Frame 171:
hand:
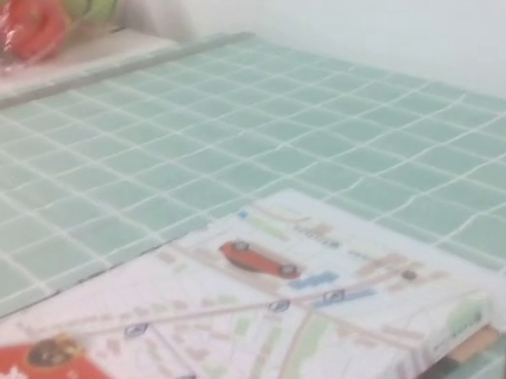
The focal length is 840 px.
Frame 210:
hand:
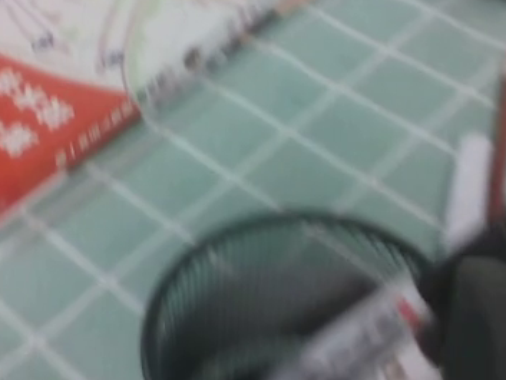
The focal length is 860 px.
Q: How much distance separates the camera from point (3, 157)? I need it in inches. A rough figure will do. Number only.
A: 15
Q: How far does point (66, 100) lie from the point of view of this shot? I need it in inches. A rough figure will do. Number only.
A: 16
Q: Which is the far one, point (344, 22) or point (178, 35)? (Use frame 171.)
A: point (178, 35)
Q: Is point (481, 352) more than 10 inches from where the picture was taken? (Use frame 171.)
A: yes
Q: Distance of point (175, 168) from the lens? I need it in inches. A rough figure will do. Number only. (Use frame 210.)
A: 16
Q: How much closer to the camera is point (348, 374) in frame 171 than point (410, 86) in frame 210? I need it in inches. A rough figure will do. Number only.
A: 3
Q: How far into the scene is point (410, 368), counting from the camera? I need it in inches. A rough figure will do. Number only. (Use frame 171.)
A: 15
